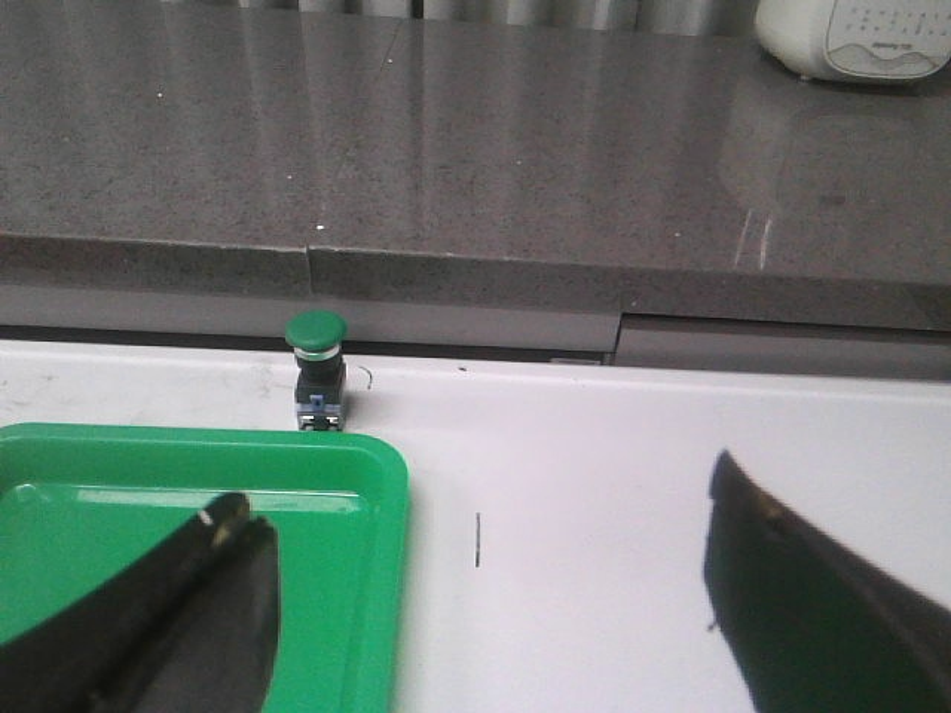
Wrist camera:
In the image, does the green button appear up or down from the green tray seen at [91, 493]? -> up
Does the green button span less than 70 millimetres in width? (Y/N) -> Y
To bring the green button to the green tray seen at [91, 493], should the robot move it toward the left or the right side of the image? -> left
